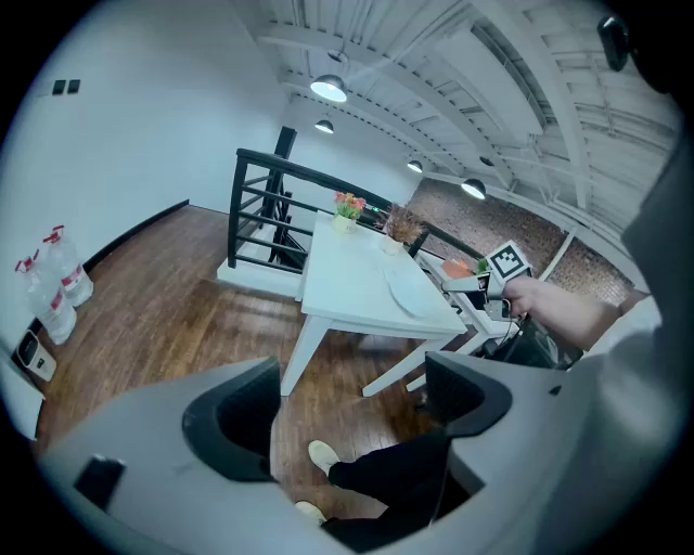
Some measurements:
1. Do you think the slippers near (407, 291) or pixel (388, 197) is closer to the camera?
the slippers near (407, 291)
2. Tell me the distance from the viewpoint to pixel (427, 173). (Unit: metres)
approx. 5.68 meters
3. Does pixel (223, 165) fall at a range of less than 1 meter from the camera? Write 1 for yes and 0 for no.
0
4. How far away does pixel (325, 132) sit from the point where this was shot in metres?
approx. 4.40 meters
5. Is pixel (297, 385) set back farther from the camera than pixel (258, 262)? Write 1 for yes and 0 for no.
0
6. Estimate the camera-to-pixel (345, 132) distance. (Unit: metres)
approx. 4.48 meters
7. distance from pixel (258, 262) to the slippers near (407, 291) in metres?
approx. 1.20 meters
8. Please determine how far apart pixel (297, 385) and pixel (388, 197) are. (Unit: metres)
approx. 6.65 meters
